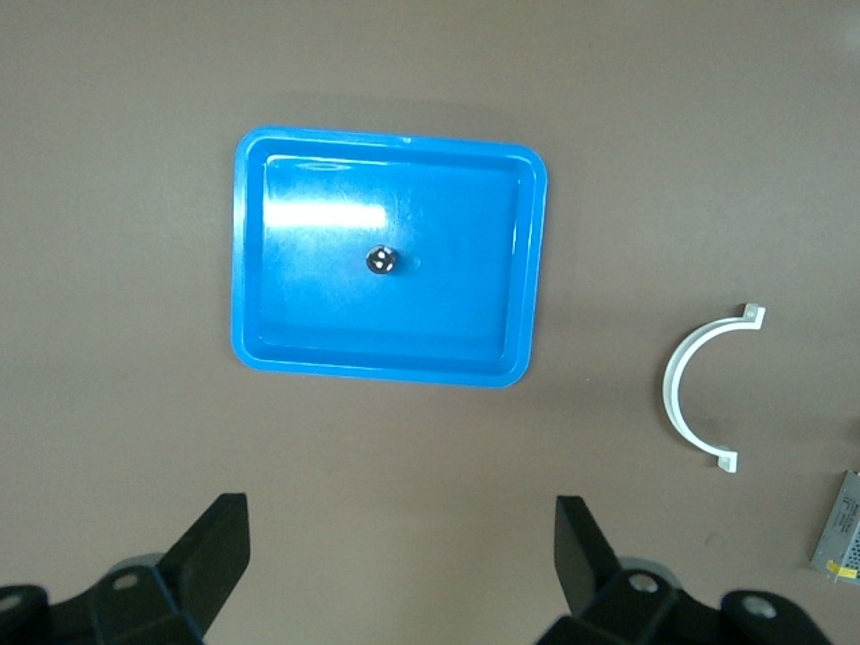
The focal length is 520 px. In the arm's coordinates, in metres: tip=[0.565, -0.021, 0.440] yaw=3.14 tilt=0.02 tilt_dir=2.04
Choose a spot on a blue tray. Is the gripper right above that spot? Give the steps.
Blue tray: pixel (389, 255)
Spot straight below the gripper: (423, 342)
Gap right in the picture ≈ -0.032 m
Gap up in the picture ≈ 0.099 m
Picture right, in the arm's axes = (cos(yaw), sin(yaw)) = (cos(3.14), sin(3.14)) = (-1.000, 0.002)
Picture up, in the arm's axes = (-sin(yaw), cos(yaw)) = (-0.002, -1.000)
Move = gap right × picture right + gap up × picture up = -0.032 × (-1.000, 0.002) + 0.099 × (-0.002, -1.000) = (0.032, -0.099) m
Target = tip + move = (0.565, -0.021) + (0.032, -0.099) = (0.597, -0.120) m
Length of the move = √(0.032² + (-0.099)²) = 0.104 m
Lined up (within 0.02 m)? 0.104 ≥ 0.02, so no
